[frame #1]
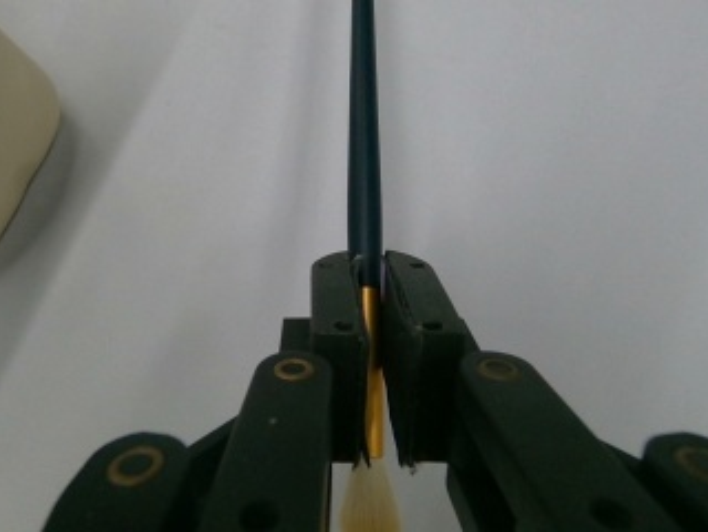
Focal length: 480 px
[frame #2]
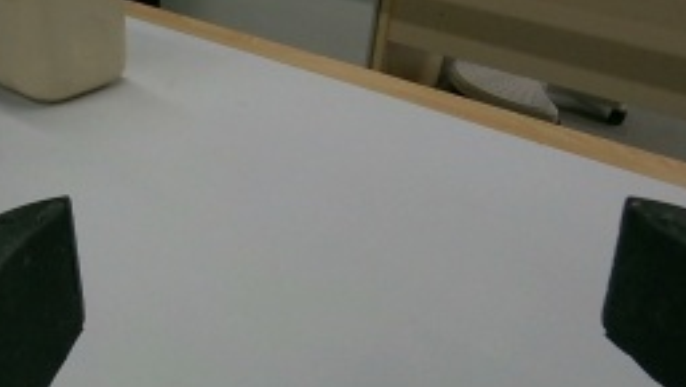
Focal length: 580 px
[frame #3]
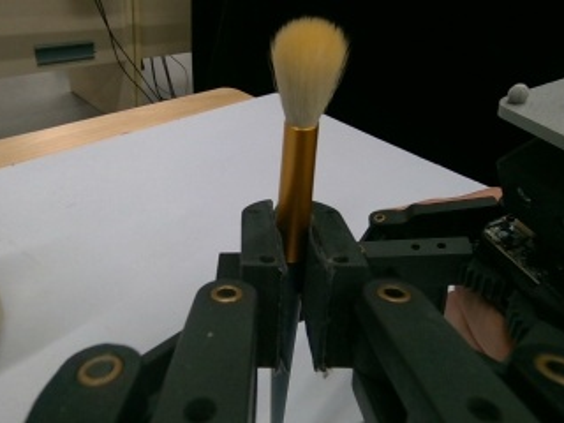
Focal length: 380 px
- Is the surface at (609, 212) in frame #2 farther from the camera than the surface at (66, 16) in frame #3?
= no
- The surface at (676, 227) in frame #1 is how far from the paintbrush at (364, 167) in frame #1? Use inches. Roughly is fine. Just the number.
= 4
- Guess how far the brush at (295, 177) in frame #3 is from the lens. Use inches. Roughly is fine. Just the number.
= 3
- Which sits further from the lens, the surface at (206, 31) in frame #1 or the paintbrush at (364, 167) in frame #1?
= surface at (206, 31) in frame #1
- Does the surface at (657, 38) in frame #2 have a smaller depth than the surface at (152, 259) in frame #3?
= no
